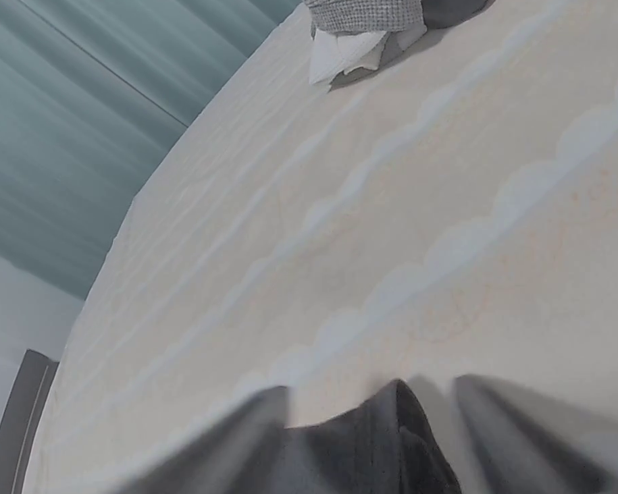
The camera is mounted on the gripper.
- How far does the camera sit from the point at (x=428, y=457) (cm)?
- It's 6.7 cm away.
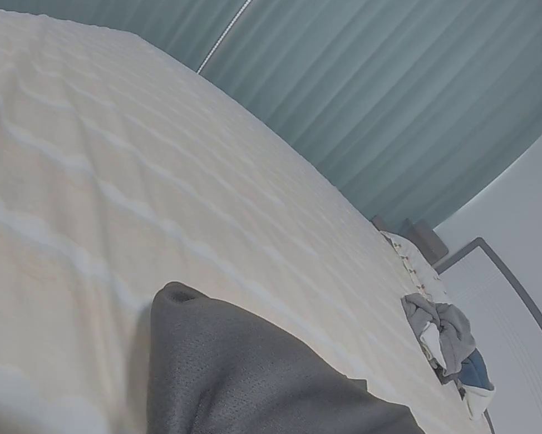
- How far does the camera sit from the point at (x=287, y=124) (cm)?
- It's 158.6 cm away.
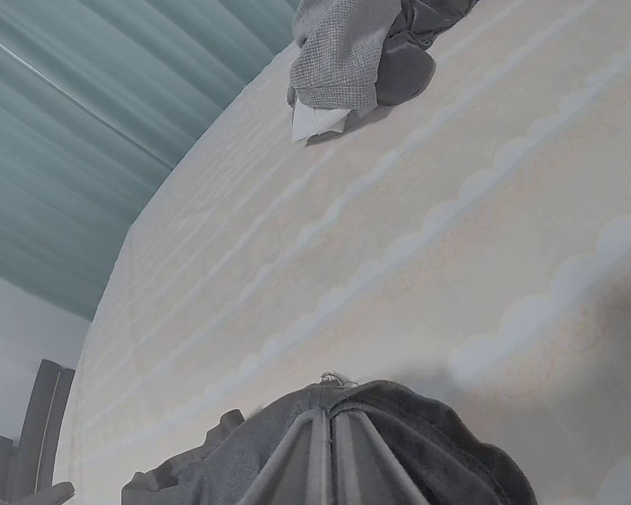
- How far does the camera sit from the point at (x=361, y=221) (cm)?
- It's 20.8 cm away.
